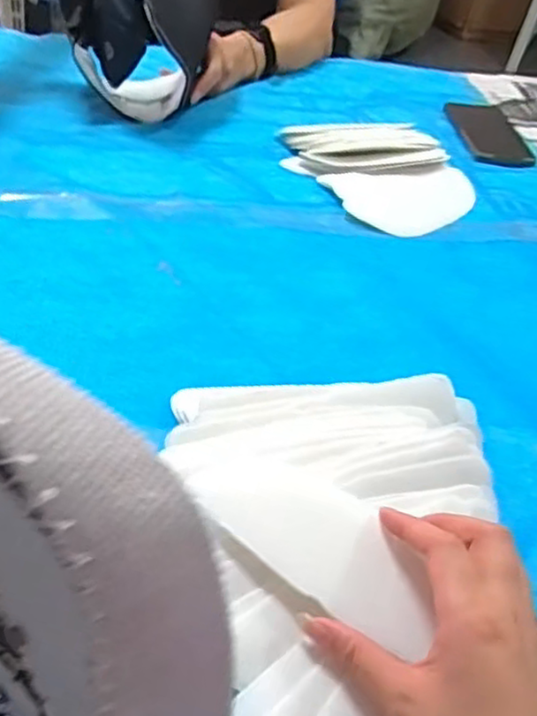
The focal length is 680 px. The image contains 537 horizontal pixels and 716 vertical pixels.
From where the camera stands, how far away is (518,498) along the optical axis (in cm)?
45.7

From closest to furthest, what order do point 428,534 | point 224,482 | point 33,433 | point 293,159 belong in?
point 33,433 → point 428,534 → point 224,482 → point 293,159

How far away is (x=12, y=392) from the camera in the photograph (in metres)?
0.097

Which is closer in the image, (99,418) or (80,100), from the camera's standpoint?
(99,418)

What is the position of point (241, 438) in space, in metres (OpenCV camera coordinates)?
(-0.017, 0.050, 0.418)

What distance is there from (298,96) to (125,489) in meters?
0.908

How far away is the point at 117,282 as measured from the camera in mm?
562

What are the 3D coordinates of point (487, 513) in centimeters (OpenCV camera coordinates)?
(12.8, 9.2, 40.7)

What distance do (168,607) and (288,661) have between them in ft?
0.803

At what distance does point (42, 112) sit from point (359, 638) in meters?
0.699

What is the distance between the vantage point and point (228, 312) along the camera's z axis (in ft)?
1.808

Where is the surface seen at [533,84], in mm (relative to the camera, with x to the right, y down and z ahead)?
(382, -393, 1125)

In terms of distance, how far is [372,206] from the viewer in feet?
2.394

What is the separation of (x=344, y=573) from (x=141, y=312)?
28.0 centimetres

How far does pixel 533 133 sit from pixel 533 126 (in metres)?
0.021

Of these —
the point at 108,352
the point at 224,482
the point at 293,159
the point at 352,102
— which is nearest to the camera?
the point at 224,482

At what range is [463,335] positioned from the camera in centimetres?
58.1

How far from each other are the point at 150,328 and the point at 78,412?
42.9 centimetres

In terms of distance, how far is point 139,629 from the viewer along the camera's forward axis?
10.6cm

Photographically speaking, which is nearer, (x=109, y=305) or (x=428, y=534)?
(x=428, y=534)

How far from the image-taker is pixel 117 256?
585 mm

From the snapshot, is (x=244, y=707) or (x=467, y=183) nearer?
(x=244, y=707)

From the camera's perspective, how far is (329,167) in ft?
2.518
